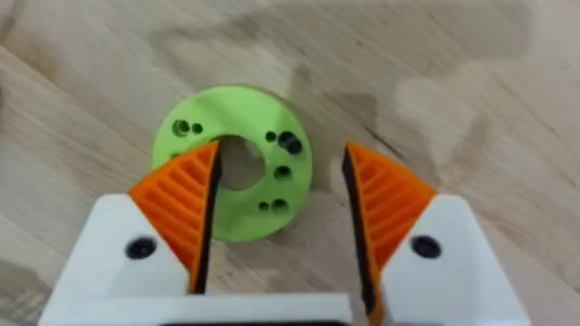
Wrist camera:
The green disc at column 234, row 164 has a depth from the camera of 231 mm.
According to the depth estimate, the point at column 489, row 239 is 243 mm from the camera.
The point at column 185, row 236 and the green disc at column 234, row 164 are 108 mm apart.
